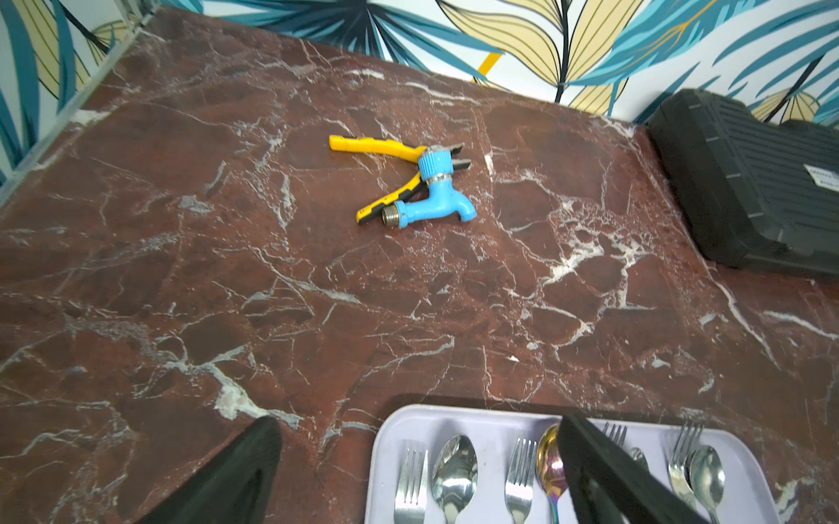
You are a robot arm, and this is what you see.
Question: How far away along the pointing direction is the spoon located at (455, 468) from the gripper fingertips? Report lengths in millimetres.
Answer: Around 72 millimetres

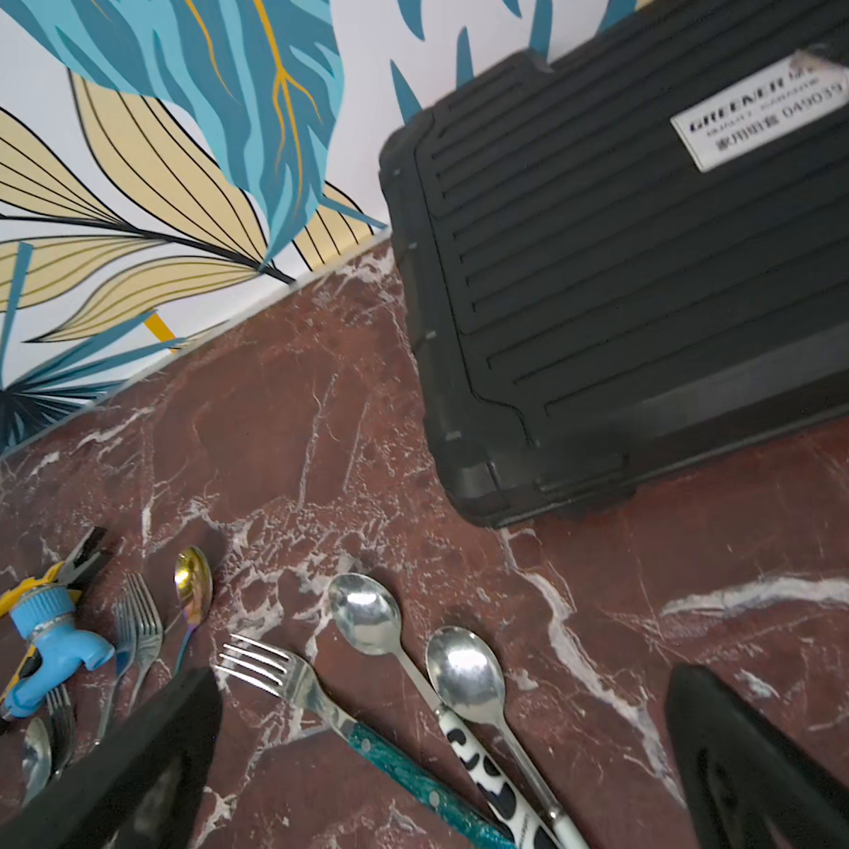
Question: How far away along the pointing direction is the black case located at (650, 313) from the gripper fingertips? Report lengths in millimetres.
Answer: Around 148 millimetres

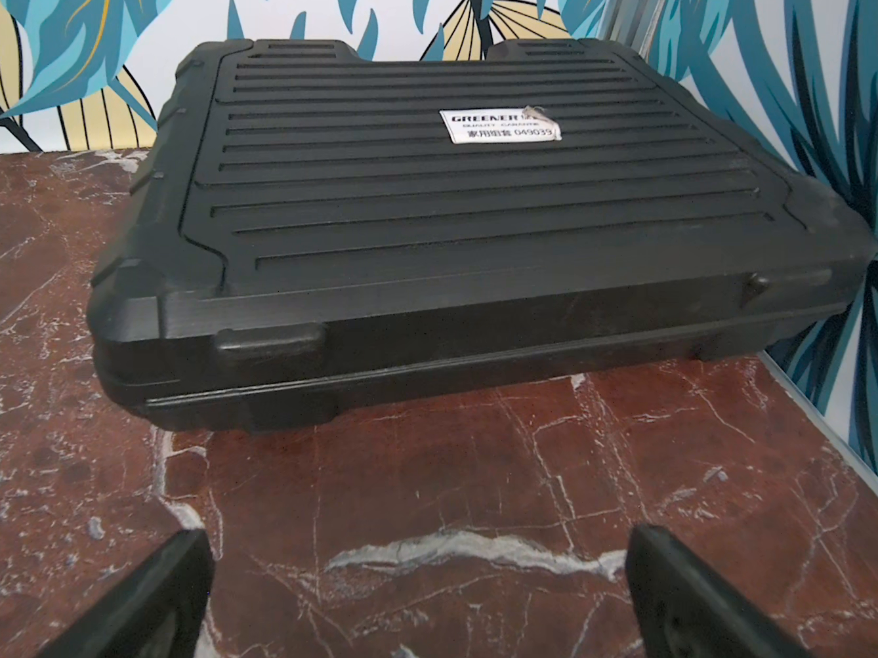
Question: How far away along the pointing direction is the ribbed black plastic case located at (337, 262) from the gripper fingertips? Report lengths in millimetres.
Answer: Around 102 millimetres

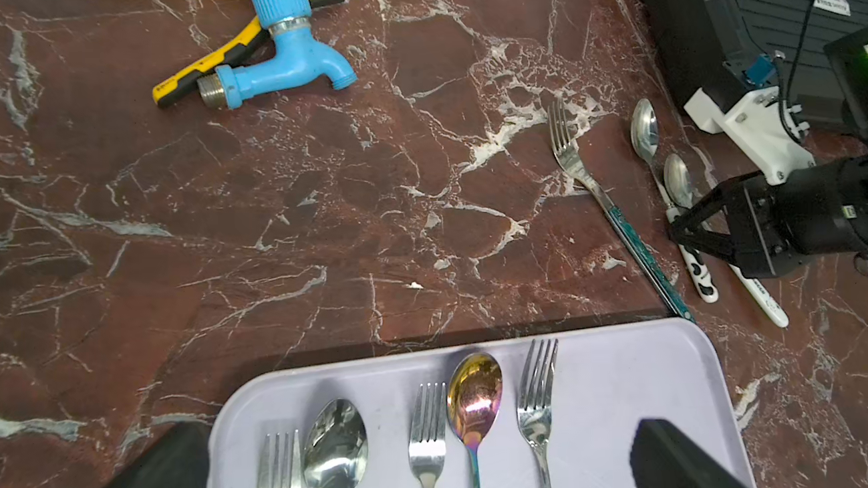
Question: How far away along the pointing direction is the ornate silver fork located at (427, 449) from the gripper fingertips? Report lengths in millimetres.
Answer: Around 120 millimetres

